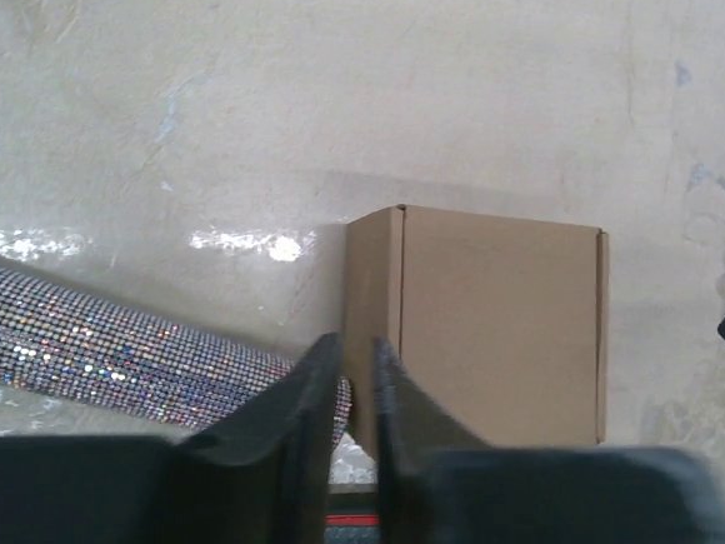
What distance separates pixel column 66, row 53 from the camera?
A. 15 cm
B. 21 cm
B. 21 cm
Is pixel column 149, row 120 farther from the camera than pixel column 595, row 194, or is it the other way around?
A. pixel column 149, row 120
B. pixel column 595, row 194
B. pixel column 595, row 194
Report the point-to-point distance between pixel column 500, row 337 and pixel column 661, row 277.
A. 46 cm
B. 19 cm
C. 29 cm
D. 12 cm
B. 19 cm
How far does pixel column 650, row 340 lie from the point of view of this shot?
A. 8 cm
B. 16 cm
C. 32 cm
C. 32 cm
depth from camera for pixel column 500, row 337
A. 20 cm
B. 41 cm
A. 20 cm
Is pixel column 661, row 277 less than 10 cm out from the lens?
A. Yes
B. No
B. No
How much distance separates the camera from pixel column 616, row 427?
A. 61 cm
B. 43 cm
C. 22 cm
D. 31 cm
D. 31 cm
